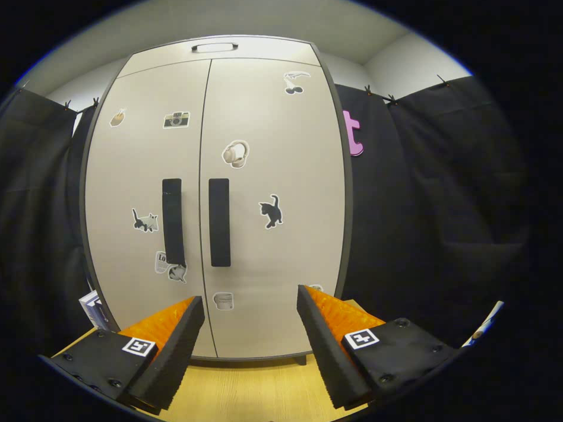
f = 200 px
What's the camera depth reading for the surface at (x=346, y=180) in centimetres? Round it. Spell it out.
Thirty-four centimetres
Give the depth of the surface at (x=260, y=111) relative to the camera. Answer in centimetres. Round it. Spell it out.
Thirty centimetres
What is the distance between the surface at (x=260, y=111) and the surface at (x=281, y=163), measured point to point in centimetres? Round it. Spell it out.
Twelve centimetres
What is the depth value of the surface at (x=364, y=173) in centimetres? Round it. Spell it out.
Ninety-five centimetres
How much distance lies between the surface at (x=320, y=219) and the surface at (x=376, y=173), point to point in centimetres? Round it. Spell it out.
Eighty-two centimetres
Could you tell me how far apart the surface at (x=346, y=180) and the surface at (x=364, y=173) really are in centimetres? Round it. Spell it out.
Seventy-one centimetres
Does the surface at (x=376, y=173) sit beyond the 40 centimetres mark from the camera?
Yep
